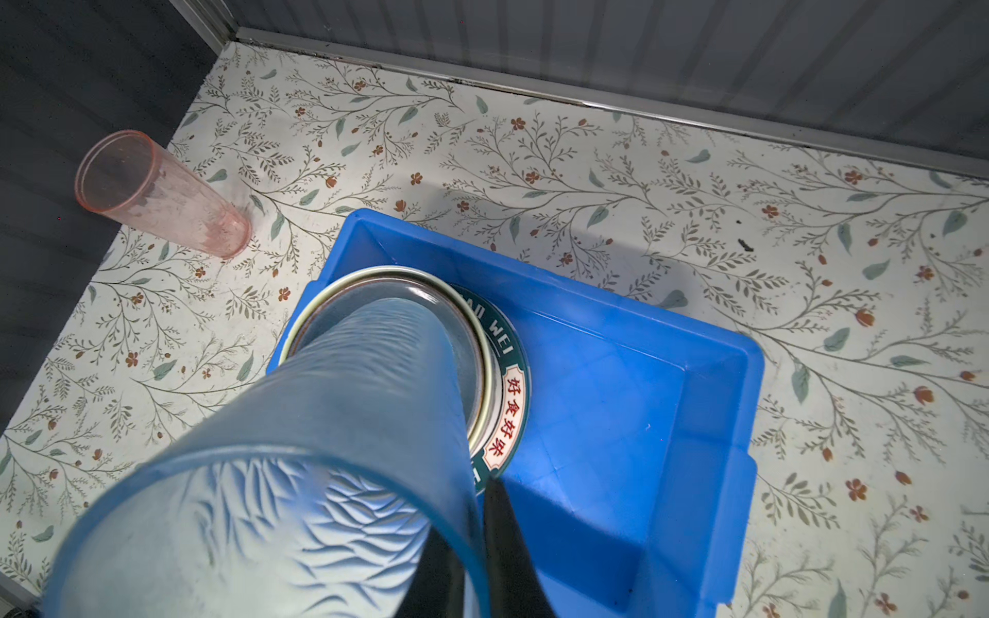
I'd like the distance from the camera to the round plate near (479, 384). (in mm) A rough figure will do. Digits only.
237
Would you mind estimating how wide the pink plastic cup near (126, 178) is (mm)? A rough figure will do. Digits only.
74
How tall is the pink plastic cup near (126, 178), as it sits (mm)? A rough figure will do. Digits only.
138
